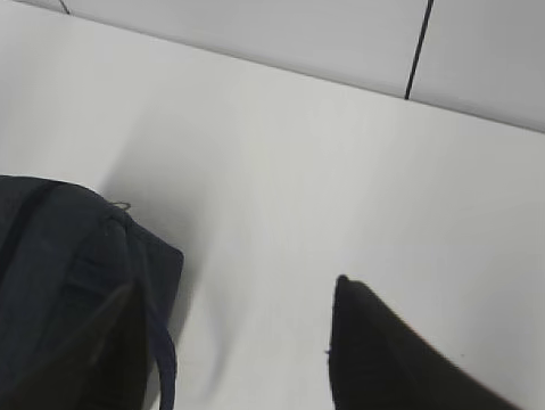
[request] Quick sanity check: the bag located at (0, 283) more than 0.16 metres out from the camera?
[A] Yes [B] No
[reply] [A]
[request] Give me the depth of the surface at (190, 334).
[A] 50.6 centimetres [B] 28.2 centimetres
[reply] [A]
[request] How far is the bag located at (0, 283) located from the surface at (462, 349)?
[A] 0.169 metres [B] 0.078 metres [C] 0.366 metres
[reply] [C]
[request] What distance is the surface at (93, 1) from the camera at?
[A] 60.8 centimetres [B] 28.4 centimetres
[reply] [A]
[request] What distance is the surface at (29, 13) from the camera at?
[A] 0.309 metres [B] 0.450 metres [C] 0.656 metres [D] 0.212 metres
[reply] [C]
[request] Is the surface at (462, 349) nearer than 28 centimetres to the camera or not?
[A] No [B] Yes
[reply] [A]
